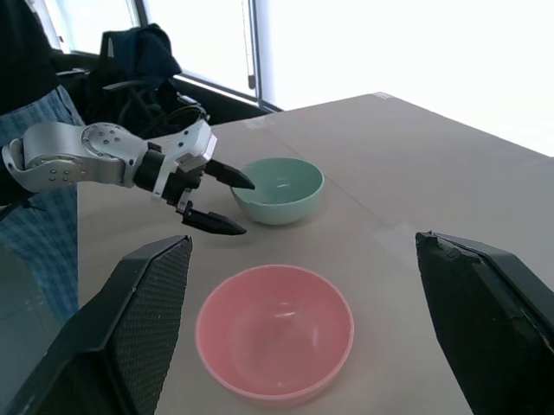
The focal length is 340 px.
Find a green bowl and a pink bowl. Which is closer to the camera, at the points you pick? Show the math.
Green bowl: at (295, 202), depth ≈ 42.6 cm
Pink bowl: at (275, 324), depth ≈ 33.9 cm
Depths: 33.9 < 42.6
Answer: pink bowl
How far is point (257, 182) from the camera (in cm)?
50.8
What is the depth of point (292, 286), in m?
0.349
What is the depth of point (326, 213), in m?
0.485
